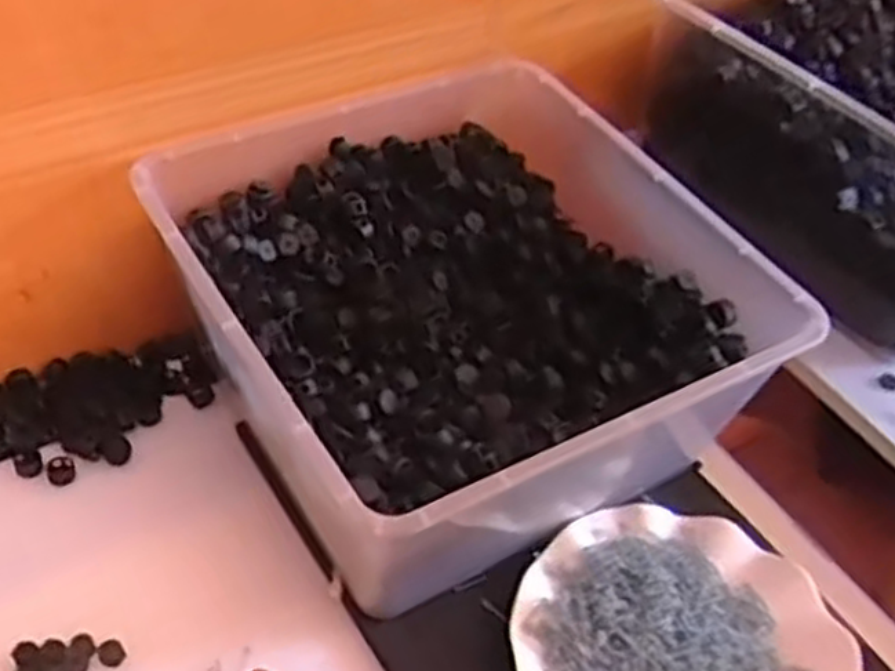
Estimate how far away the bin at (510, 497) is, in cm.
61.8
